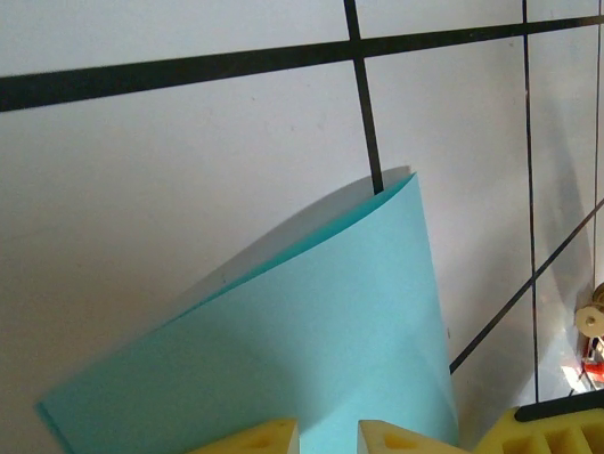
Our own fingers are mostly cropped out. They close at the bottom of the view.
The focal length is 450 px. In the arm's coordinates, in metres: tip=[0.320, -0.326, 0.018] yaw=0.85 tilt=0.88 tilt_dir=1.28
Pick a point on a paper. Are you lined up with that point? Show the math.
Paper: pixel (327, 337)
Spot straight below the gripper: (297, 427)
Error right in the picture: about 0.009 m
Error up in the picture: about 0.019 m
Picture right, in the arm's axes = (cos(yaw), sin(yaw)) = (cos(0.85), sin(0.85)) = (0.660, 0.751)
Picture up, in the arm's axes = (-sin(yaw), cos(yaw)) = (-0.751, 0.660)
Move = error right * picture right + error up * picture up = 0.009 * (0.660, 0.751) + 0.019 * (-0.751, 0.660) = (-0.008, 0.019) m
Target = tip + move = (0.320, -0.326) + (-0.008, 0.019) = (0.312, -0.307) m
Distance to move = sqrt((-0.008)^2 + 0.019^2) = 0.021 m
Lined up (within 0.02 m)? 0.021 >= 0.02, so no
